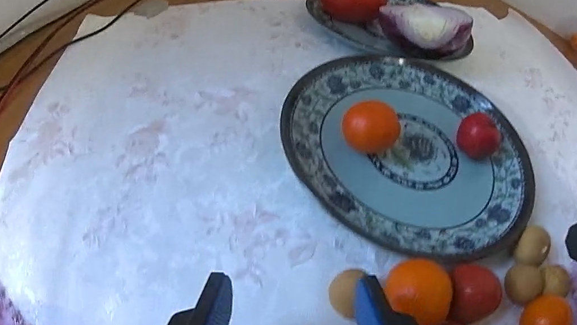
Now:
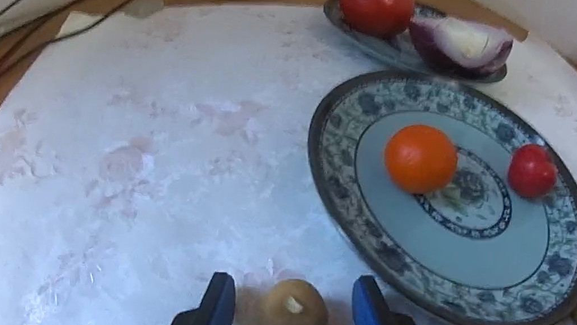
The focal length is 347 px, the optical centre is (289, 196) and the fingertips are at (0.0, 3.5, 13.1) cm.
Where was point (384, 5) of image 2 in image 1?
out of view
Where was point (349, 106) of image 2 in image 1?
[319, 87]
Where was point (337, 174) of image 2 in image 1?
[304, 141]
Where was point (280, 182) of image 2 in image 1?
[264, 149]
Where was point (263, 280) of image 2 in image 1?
[248, 220]
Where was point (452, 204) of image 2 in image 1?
[401, 162]
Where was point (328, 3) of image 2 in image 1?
out of view
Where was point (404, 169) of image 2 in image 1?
[354, 135]
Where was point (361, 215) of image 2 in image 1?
[321, 170]
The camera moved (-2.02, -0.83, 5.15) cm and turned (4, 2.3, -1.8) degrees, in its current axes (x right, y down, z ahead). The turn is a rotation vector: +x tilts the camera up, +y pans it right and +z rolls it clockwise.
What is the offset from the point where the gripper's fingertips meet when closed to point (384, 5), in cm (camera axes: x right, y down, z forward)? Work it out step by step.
In image 1: out of view, so can't triangulate
Estimated depth ≈ 24.5 cm
Right of the camera ≈ 7.8 cm
Down from the camera ≈ -15.6 cm
Offset = (right, down, depth) − fingertips = (7.8, -15.6, 24.5) − (0.0, 3.5, 13.1) = (7.8, -19.1, 11.4) cm
Is that point where the fingertips would close? no
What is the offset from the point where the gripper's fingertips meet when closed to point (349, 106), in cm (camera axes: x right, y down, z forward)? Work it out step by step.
In image 1: (319, 87)
Lens distortion: small
Corrected for the turn = (319, 87) rotated by (-4, -2.3, 1.8) degrees = (308, 114)
Parallax in x = 308 − 349 = -41 px
Pixels from centre = 308 − 289 = 19 px
Depth = (focal length × move right − pixels from centre × move ahead) / parallax = (347 × (-2.02) − 19 × 5.15) / (-41) = (-700.94 − 97.85) / (-41) = -798.79 / (-41) = 19.5 cm
Right of the camera ≈ 3.5 cm
Down from the camera ≈ -5.2 cm
Offset = (right, down, depth) − fingertips = (3.5, -5.2, 19.5) − (0.0, 3.5, 13.1) = (3.5, -8.7, 6.4) cm
Is that point where the fingertips would close? no
